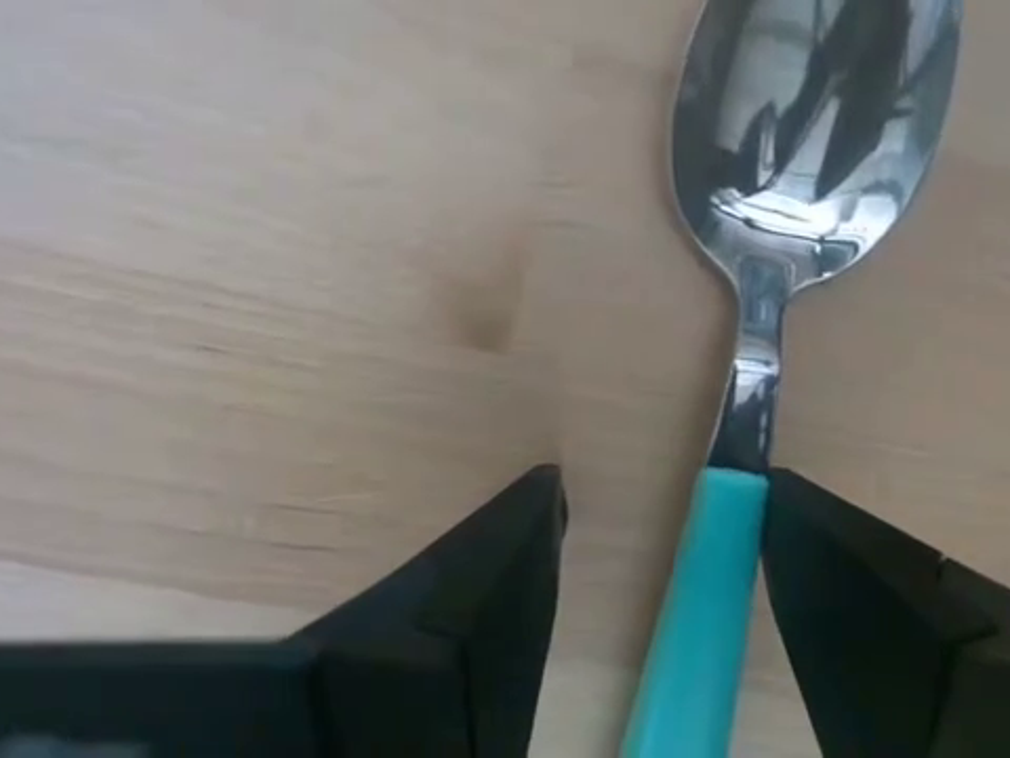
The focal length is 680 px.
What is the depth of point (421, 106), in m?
0.104
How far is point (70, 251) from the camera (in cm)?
10.4
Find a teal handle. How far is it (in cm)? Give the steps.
Location: (693, 670)
Endpoints: (662, 610), (747, 626)
Span in pixels = √((747 - 662)² + (626 - 610)²) = 86 px
Actual span ≈ 1.3 cm
Distance from the camera = focal length · actual span / span in pixels = 680 · 1.3 / 86 = 10.3 cm
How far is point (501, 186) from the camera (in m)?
0.106
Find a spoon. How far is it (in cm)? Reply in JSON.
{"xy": [813, 95], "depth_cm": 9.9}
